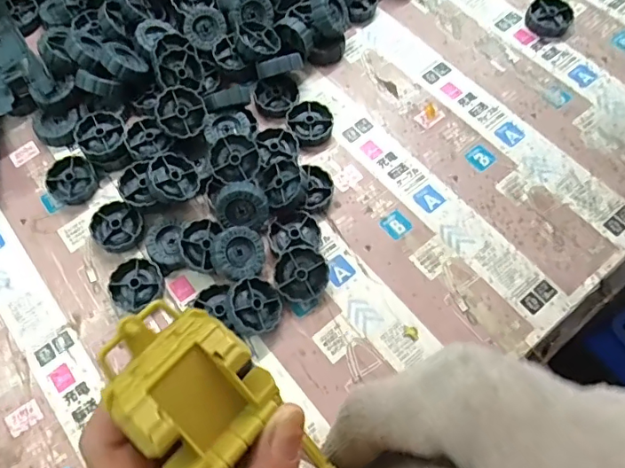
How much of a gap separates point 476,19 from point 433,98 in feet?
0.341

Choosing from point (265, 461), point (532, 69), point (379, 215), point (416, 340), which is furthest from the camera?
point (532, 69)

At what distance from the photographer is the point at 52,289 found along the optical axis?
1.198 feet

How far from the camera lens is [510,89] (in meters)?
0.453

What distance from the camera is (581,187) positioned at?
1.361 feet

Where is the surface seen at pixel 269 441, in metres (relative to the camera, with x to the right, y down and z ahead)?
(-0.017, 0.080, 0.195)

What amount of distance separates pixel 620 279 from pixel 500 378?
235 mm

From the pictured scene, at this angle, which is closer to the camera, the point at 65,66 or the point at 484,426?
the point at 484,426

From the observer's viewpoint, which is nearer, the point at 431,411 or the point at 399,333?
the point at 431,411

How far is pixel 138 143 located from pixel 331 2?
20.8 centimetres

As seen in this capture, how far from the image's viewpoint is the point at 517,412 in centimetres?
21.5

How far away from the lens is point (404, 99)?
17.71 inches

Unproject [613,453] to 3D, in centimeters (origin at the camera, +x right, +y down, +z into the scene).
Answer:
(11.9, 8.8, 21.2)

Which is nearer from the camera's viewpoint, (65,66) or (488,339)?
(488,339)

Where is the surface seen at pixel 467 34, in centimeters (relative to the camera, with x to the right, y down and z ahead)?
(14.2, -18.5, 48.0)

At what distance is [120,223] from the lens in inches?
14.74

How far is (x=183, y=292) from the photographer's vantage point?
0.370 m

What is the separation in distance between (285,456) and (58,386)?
0.728ft

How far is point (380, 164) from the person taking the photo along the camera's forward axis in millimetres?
423

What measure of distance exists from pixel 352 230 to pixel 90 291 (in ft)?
0.665

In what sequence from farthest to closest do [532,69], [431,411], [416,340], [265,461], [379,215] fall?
[532,69]
[379,215]
[416,340]
[431,411]
[265,461]

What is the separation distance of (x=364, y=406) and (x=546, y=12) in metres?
0.412

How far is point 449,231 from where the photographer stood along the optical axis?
1.304ft
